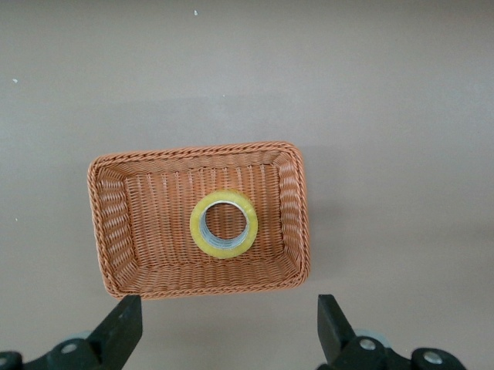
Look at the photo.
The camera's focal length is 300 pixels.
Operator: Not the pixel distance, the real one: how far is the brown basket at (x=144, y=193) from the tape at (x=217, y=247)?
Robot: roughly 6.4 inches
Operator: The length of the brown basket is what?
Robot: roughly 13.3 inches
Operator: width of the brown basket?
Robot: roughly 9.4 inches
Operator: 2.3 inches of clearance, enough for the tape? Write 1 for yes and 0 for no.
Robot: 0
